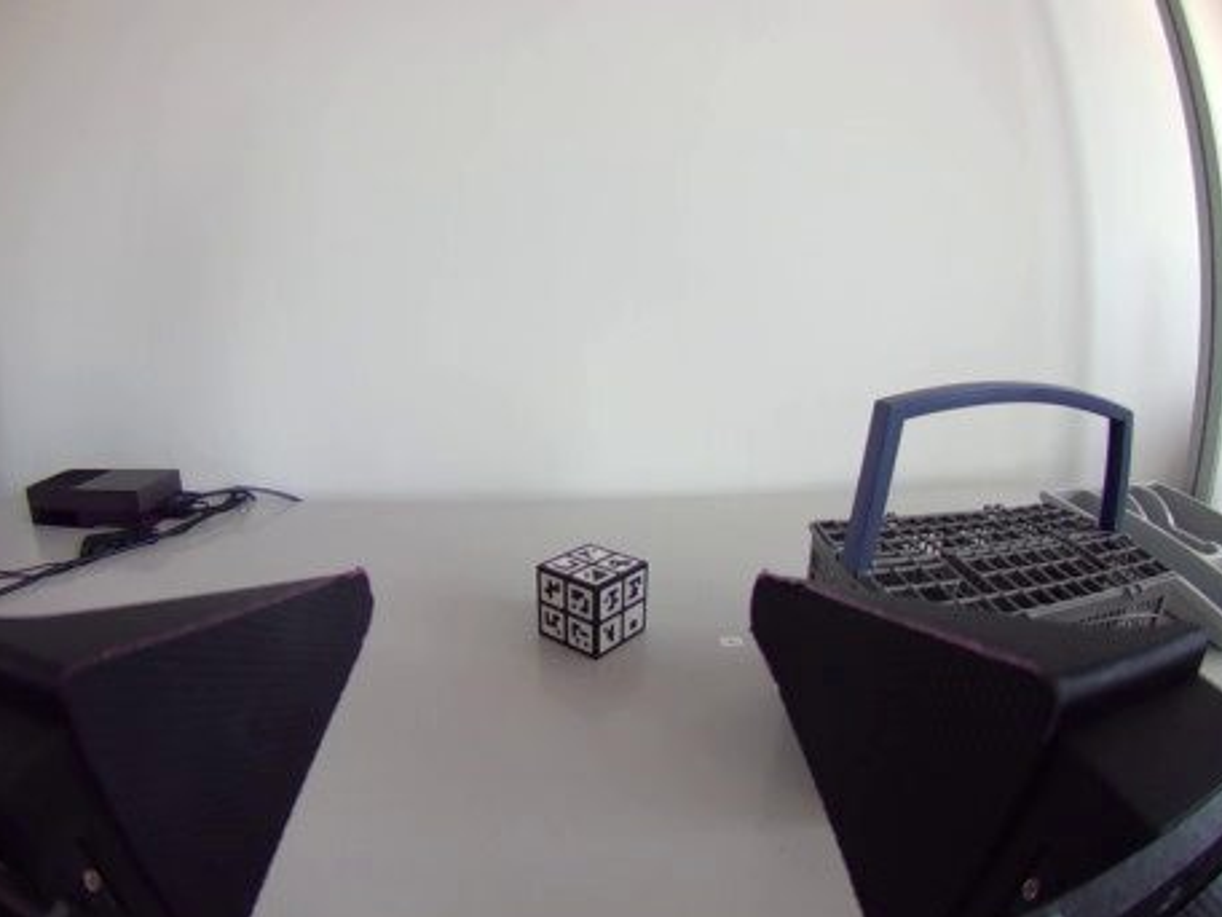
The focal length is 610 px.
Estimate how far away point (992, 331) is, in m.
0.79
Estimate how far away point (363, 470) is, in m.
0.81
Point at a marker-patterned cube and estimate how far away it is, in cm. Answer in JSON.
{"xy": [590, 577], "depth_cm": 42.6}
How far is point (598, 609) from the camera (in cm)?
41.6
